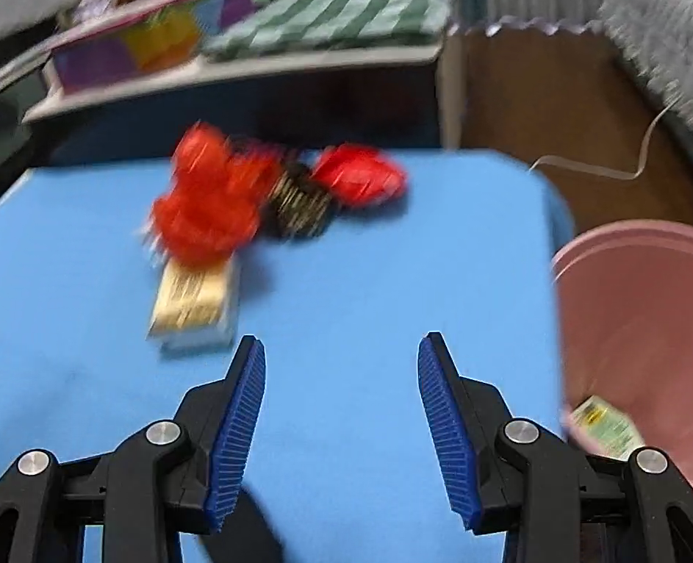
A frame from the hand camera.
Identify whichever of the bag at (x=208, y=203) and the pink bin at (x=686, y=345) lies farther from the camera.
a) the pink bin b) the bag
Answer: a
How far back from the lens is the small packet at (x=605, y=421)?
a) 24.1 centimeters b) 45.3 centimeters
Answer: b
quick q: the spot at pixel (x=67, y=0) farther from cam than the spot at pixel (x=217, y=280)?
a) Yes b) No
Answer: a
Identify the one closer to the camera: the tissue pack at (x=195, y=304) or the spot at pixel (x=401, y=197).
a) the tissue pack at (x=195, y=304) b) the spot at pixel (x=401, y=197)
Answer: a
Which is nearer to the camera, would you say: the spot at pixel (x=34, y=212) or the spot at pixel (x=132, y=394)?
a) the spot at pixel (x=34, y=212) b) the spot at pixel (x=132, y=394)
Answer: b
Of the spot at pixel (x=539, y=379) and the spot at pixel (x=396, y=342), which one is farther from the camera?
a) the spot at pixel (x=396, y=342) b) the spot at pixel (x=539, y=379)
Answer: a
